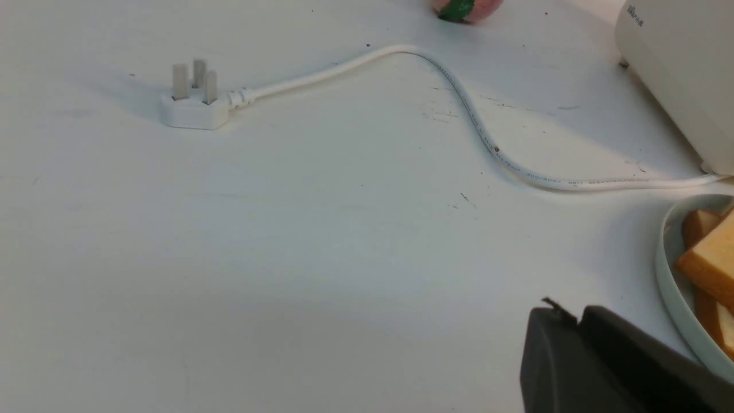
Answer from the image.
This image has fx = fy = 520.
Input: At what distance from the camera does pixel 403,396 appear?
[1] 1.80 m
[2] 0.43 m
[3] 0.88 m
[4] 0.21 m
Output: [4]
Input: Report the depth value at pixel 444,360.
[1] 0.36 m
[2] 0.89 m
[3] 0.23 m
[4] 0.57 m
Output: [3]
Input: How far off is pixel 587,353 from whoever took this picture?
[1] 0.10 m
[2] 0.15 m
[3] 0.06 m
[4] 0.24 m
Output: [1]
Input: which is nearer, pixel 387,38 or pixel 254,235
[1] pixel 254,235
[2] pixel 387,38
Output: [1]
Input: Is pixel 674,73 further back in the scene than pixel 226,250?
[1] Yes
[2] No
Output: [1]
